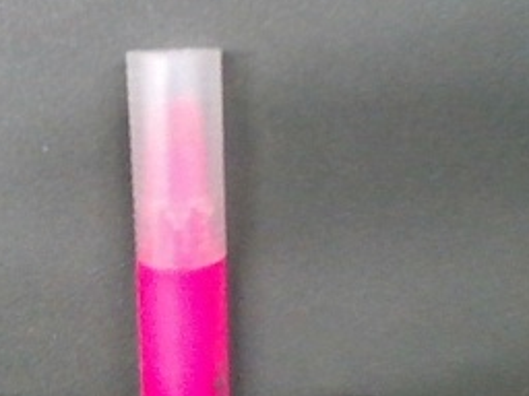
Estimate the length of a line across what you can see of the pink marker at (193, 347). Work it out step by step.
Physical size ~ 1.6 cm
Edge pixels: (137, 349), (230, 346)
Size in the image = sqrt((230 - 137)**2 + (349 - 346)**2) = 93 px
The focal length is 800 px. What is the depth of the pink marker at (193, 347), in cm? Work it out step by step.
Distance = focal length * physical size / size in the image = 800 * 1.6 / 93 = 13.8 cm
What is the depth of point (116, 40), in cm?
13.6
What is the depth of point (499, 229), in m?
0.14
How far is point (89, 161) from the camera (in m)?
0.14
